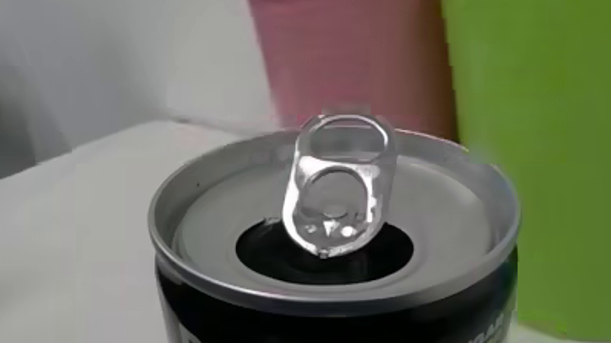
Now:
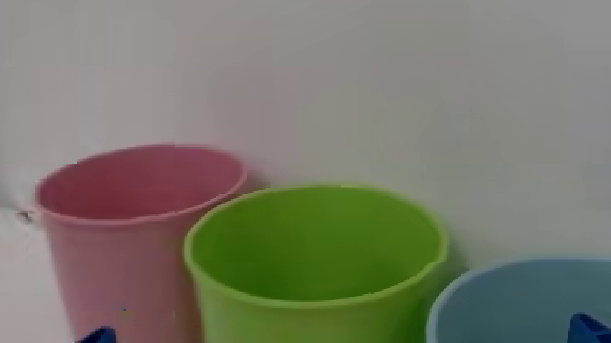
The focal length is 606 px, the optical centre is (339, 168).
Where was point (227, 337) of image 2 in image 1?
[520, 33]
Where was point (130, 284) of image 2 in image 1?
[370, 47]
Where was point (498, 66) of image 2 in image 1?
out of view
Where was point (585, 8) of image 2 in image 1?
out of view
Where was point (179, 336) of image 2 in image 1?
[421, 108]
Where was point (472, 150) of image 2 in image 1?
out of view
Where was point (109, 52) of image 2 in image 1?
out of view
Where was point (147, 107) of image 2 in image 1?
out of view
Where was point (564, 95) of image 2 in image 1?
out of view
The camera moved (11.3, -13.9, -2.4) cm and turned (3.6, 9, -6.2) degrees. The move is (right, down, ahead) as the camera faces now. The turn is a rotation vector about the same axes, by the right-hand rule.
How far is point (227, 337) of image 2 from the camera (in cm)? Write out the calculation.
Match in image 1: (520, 33)
Lens distortion: small
Corrected for the turn = (520, 33) rotated by (-3.6, -9, 6.2) degrees = (430, 91)
Shift in y = 91 - 337 = -246 px
Pixels from centre = 91 - 168 = -77 px
Depth = (focal length · move down - pixels from centre · move ahead) / shift = (606 · (-13.9) - (-77) · (-2.4)) / (-246) = (-8423.4 - 184.8) / (-246) = -8608.2 / (-246) = 35.0 cm
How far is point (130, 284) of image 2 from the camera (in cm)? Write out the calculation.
Match in image 1: (370, 47)
Lens distortion: small
Corrected for the turn = (370, 47) rotated by (-3.6, -9, 6.2) degrees = (286, 85)
Shift in y = 85 - 284 = -199 px
Pixels from centre = 85 - 168 = -83 px
Depth = (focal length · move down - pixels from centre · move ahead) / shift = (606 · (-13.9) - (-83) · (-2.4)) / (-199) = (-8423.4 - 199.2) / (-199) = -8622.6 / (-199) = 43.3 cm
